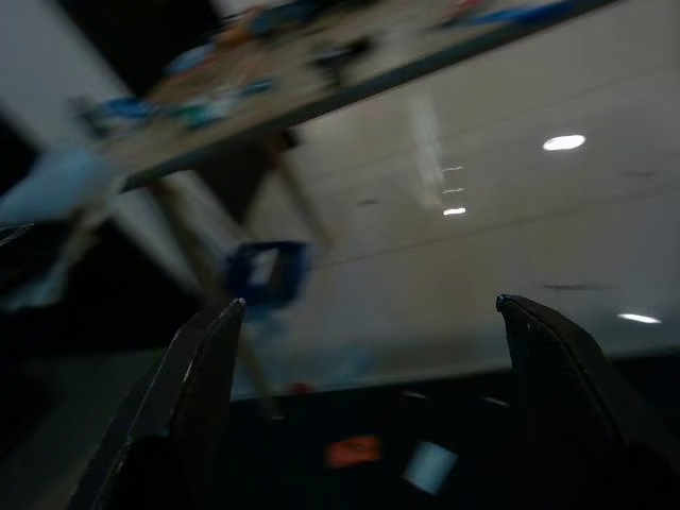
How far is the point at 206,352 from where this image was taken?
3.25 inches

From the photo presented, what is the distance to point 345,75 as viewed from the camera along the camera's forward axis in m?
0.420

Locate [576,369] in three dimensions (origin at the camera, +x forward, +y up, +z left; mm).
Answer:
(77, -22, -42)

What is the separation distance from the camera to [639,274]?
0.886m

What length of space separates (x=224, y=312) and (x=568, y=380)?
0.235ft

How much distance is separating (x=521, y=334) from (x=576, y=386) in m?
0.025

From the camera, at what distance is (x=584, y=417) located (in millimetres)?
73

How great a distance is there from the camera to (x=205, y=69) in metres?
0.858

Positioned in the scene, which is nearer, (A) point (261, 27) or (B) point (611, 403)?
(B) point (611, 403)

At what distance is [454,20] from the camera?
397 mm

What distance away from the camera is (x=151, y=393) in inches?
2.87

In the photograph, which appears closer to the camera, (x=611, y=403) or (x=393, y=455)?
(x=611, y=403)

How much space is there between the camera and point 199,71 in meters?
0.864

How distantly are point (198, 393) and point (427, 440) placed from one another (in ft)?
2.895

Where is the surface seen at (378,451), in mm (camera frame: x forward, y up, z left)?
(887, -417, -78)

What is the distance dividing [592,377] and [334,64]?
43.9 cm

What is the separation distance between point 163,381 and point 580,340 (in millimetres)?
77

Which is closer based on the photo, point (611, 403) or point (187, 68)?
point (611, 403)

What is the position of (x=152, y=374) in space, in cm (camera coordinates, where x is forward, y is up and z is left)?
(7.8, -2.3, 3.4)

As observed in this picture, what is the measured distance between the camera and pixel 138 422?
0.220 ft
